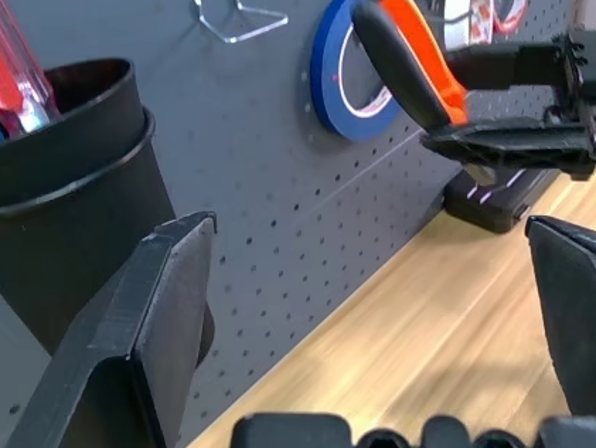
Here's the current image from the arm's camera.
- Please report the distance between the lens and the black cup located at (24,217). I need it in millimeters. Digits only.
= 173
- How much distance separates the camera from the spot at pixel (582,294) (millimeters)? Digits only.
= 99
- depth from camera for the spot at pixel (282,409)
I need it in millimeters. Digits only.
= 445
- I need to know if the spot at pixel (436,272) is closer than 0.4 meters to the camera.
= no
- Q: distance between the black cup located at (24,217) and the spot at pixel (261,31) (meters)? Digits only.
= 0.208
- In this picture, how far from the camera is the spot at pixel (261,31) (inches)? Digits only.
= 13.2
